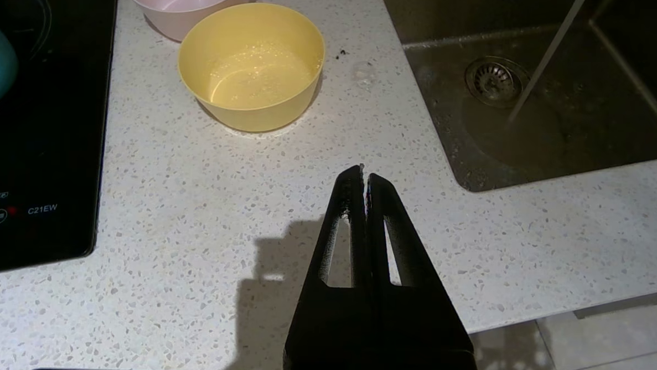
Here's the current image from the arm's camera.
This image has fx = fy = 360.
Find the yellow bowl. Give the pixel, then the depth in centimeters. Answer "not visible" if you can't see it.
252,66, 34 cm
